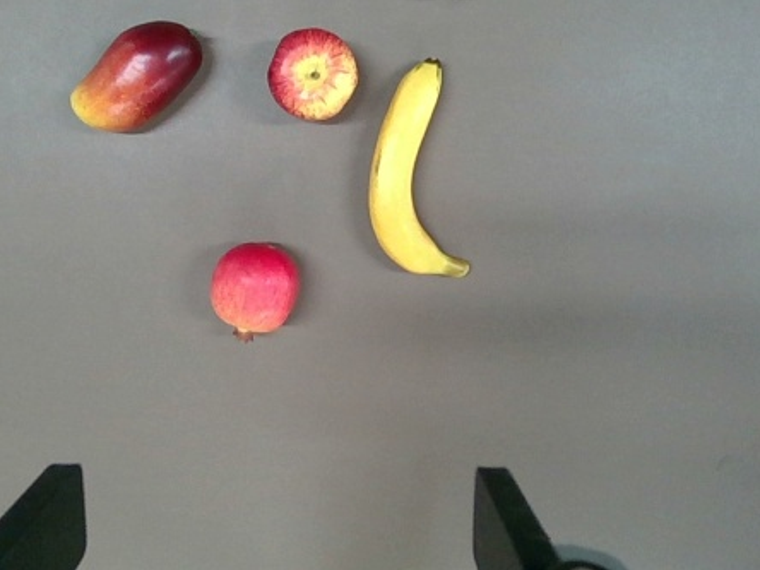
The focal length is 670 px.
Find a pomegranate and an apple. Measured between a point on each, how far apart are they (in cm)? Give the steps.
Pomegranate: at (255, 278), depth ≈ 55.7 cm
Apple: at (312, 67), depth ≈ 52.8 cm
Gap in the image plane ≈ 17.5 cm
Depth gap = 55.7 − 52.8 = 2.9 cm
Total distance = √(gap in the image plane² + depth gap²) = √(17.5² + 2.9²) = 17.7 cm
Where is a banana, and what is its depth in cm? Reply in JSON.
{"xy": [404, 238], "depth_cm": 57.7}
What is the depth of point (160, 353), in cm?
64.1
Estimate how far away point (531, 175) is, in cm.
59.9
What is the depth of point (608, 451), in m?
0.642
